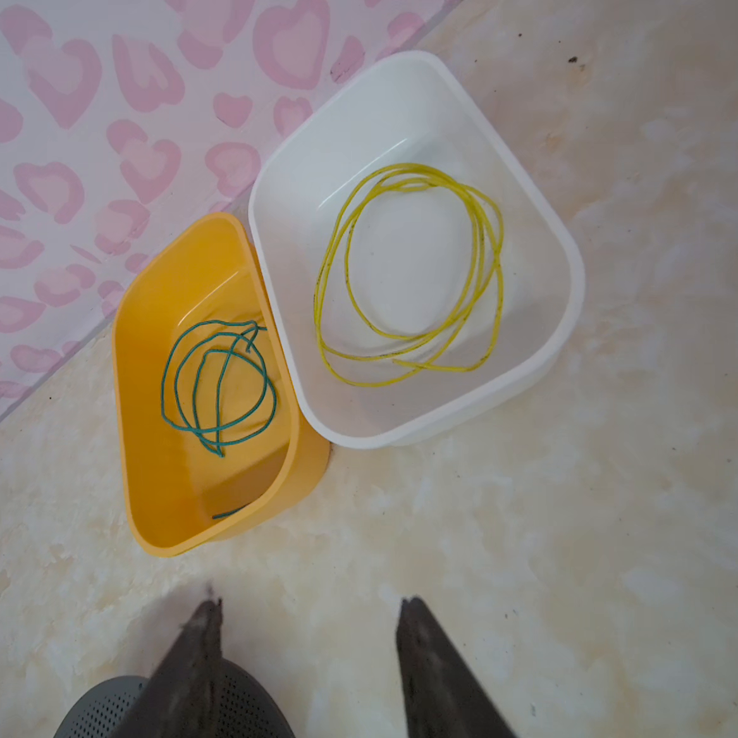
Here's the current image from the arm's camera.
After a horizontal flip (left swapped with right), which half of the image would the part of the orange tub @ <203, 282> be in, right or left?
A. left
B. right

B.

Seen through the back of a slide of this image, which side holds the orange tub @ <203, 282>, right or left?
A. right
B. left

A.

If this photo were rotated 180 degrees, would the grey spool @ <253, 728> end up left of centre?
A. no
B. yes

A.

